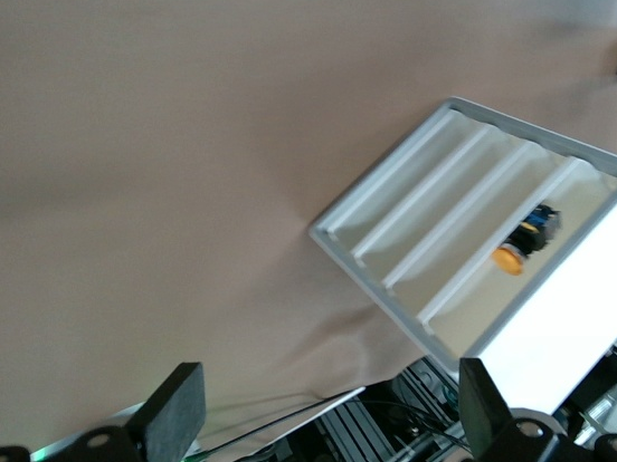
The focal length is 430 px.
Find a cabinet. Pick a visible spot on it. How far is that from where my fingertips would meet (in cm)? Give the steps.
Where the fingertips would meet: at (333, 370), depth ~ 16.4 cm
Cabinet: at (559, 302), depth ~ 44.3 cm
Ahead = object depth - fingertip depth = 44.3 - 16.4 = 27.9 cm
Right of the fingertips ~ 21.4 cm
Down from the fingertips ~ 3.7 cm
Distance = sqrt(ahead**2 + right**2 + down**2) = sqrt(27.9**2 + 21.4**2 + 3.7**2) = 35.4 cm
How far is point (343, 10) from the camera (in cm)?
47.4
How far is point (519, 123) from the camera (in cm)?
53.4
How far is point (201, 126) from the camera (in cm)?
44.8
